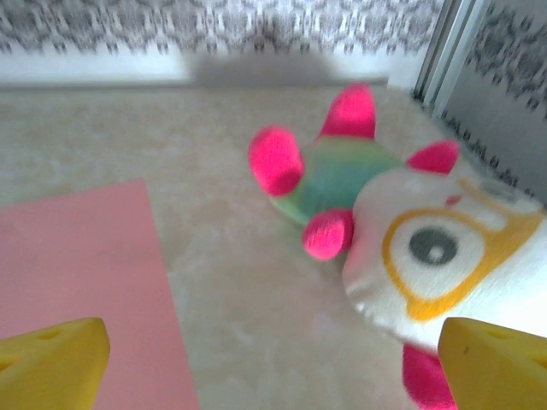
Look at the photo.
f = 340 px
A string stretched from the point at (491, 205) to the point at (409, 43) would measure 366 millimetres.
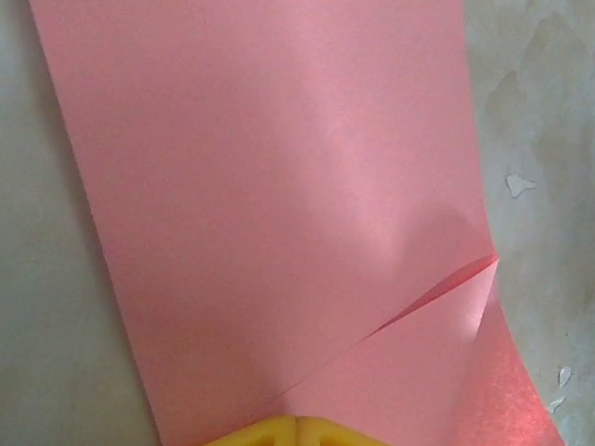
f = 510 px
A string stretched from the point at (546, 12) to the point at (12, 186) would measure 153 millimetres.
